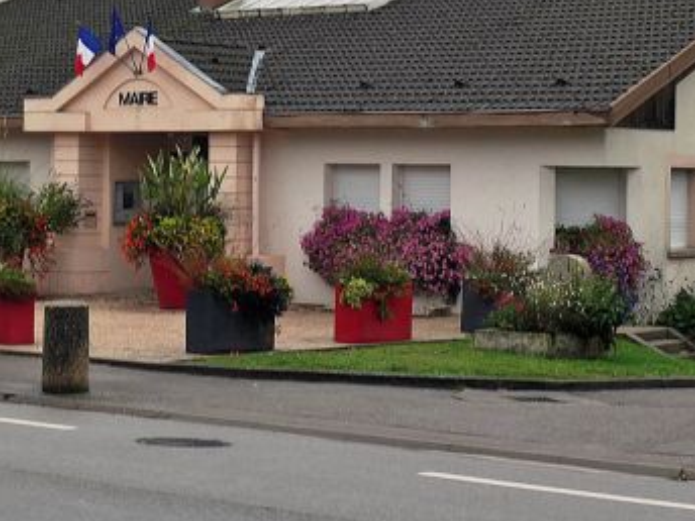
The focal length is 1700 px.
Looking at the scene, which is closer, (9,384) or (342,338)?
(9,384)

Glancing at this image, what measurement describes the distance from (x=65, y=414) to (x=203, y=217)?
11.4 meters

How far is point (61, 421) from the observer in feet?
47.5

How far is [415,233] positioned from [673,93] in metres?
4.36

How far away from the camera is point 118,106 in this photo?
27.7m

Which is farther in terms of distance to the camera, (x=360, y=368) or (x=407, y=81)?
(x=407, y=81)

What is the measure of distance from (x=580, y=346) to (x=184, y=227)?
325 inches

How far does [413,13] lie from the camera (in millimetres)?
29913

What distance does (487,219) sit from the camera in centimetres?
2504

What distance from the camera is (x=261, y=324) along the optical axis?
64.6 ft

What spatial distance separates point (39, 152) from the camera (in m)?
29.8

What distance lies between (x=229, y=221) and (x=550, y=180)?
5229 millimetres

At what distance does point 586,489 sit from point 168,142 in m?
18.8

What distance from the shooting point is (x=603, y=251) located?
78.2 ft

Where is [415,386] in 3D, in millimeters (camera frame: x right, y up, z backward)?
(676, -1259, -17089)

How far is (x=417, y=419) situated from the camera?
48.3 ft

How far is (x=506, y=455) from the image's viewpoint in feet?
42.7

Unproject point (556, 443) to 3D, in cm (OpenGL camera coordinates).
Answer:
(164, -143, -1345)

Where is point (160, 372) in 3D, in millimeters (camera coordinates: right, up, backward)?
(-1987, -1190, -18180)

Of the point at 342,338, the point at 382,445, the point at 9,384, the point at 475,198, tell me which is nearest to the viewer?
the point at 382,445

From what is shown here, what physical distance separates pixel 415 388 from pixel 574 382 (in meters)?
1.64

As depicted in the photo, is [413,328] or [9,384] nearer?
[9,384]

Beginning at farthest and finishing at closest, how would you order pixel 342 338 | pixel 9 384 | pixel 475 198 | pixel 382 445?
pixel 475 198 → pixel 342 338 → pixel 9 384 → pixel 382 445
